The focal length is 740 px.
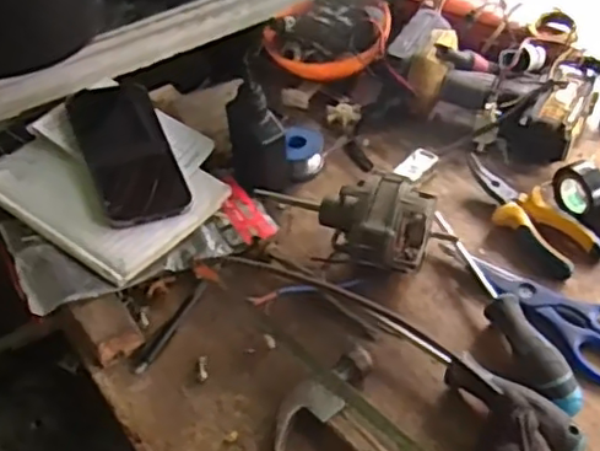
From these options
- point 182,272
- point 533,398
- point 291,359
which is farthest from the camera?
point 182,272

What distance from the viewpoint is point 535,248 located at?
67.5cm

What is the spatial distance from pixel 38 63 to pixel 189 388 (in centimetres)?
39.5

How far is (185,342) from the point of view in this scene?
24.76 inches

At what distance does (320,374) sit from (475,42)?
473 mm

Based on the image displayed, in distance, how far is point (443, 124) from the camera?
0.826 meters

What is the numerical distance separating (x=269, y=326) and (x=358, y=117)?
0.303 metres

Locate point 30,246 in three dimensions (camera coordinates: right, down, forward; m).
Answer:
(-0.236, 0.019, 0.653)

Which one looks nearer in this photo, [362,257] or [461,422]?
[461,422]

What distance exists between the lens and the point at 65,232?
0.659 metres

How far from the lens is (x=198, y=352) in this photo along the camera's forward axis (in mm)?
622

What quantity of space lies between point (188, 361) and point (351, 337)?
0.139 meters

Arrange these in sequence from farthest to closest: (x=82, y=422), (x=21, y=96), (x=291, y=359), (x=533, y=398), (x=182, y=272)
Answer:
(x=82, y=422), (x=21, y=96), (x=182, y=272), (x=291, y=359), (x=533, y=398)

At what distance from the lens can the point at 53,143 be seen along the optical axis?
72.1cm

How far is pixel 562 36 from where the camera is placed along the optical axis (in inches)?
31.16

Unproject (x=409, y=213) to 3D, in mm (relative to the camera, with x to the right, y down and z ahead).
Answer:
(95, -10, 633)

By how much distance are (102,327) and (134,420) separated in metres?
0.084

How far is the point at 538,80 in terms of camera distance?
0.796 m

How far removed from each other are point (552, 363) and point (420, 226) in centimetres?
16.1

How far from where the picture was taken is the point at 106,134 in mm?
1132

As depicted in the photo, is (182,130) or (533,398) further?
(182,130)

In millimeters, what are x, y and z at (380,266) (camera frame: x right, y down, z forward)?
(73, 36, 652)

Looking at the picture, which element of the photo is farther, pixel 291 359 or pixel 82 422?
pixel 82 422
